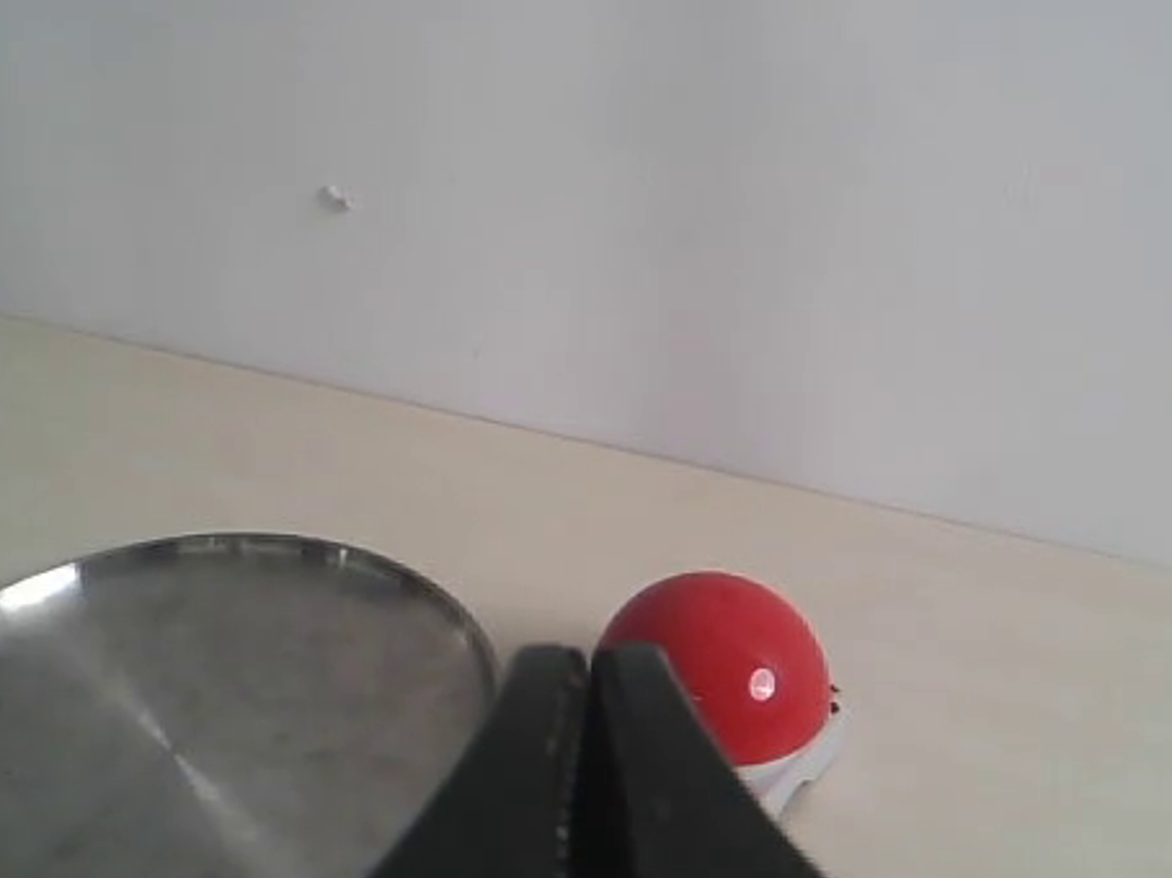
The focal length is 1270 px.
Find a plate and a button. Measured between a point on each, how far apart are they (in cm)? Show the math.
Plate: pixel (125, 773), depth: about 48.8 cm
Button: pixel (721, 662), depth: about 46.4 cm
Offset across the image: about 22.9 cm
Depth offset = 48.8 - 46.4 = 2.4 cm
Straight-line distance = sqrt(offset across the image^2 + depth offset^2) = sqrt(22.9^2 + 2.4^2) = 23.0 cm
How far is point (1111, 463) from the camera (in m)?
0.622
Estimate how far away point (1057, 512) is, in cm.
64.6
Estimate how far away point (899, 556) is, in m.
0.643
